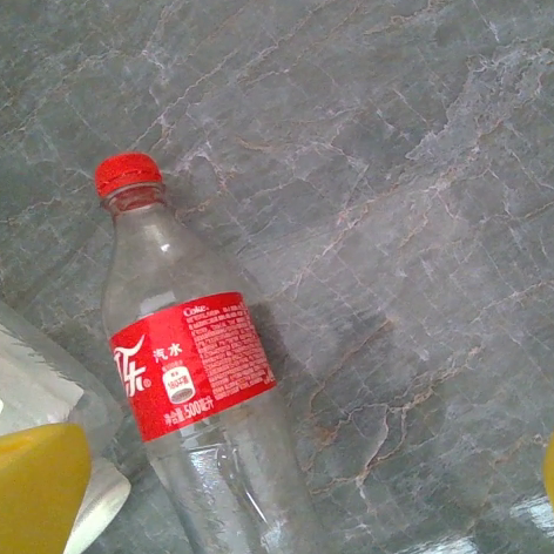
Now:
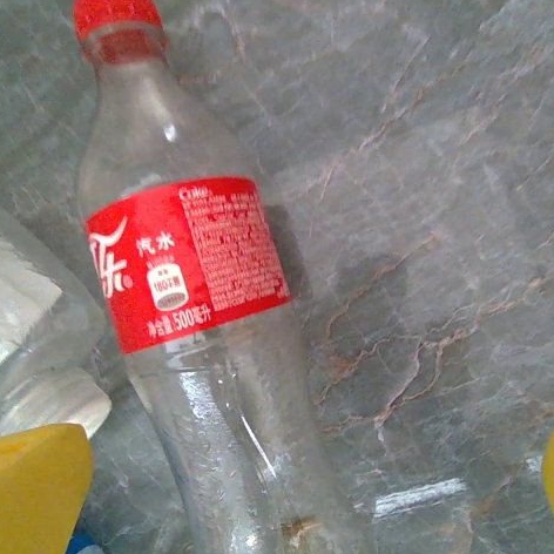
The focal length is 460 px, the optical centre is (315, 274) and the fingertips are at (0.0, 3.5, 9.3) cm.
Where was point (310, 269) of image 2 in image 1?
[291, 355]
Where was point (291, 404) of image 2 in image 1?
[284, 472]
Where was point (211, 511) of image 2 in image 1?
out of view
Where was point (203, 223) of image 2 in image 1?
[203, 332]
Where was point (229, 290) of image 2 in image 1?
[226, 383]
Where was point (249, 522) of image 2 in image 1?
out of view
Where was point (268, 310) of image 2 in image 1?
[258, 395]
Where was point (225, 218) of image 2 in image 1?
[220, 327]
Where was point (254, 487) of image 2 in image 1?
[257, 546]
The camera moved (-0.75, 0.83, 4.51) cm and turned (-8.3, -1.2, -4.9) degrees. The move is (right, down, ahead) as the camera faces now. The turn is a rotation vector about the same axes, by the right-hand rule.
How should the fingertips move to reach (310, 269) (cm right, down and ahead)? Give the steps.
Match in image 1: (291, 355)
Lens distortion: small
Without the rotation = (291, 355) rotated by (8.3, 1.2, 4.9) degrees = (297, 286)
Disparity in y = 286 - 269 = 17 px
Pixels from centre = 286 - 274 = 12 px
Depth = (focal length * move down - pixels from centre * move ahead) / disparity = (460 * 0.83 - 12 * 4.51) / 17 = (381.8 - 54.12) / 17 = 327.68 / 17 = 19.3 cm
Right of the camera = (x - centre x) * depth / focal length = (310 - 315) * 19.3 / 460 = -0.2 cm
Down from the camera = (y - centre y) * depth / focal length = (269 - 274) * 19.3 / 460 = -0.2 cm
From the fingertips = (right, down, depth) - fingertips = (-0.2, -0.2, 19.3) - (0.0, 3.5, 9.3) = (-0.2, -3.7, 10.0) cm
Would the fingertips close on that exact spot? no
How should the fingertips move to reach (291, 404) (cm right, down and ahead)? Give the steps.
Match in image 1: (284, 472)
Lens distortion: small, but there's too little parallax to triangulate reliably
Depth ≈ 15.7 cm
Right of the camera = (x - centre x) * depth / focal length = (291 - 315) * 15.7 / 460 = -0.8 cm
Down from the camera = (y - centre y) * depth / focal length = (404 - 274) * 15.7 / 460 = 4.4 cm
From the fingertips = (right, down, depth) - fingertips = (-0.8, 4.4, 15.7) - (0.0, 3.5, 9.3) = (-0.8, 0.9, 6.4) cm
Would the fingertips close on that exact spot? no
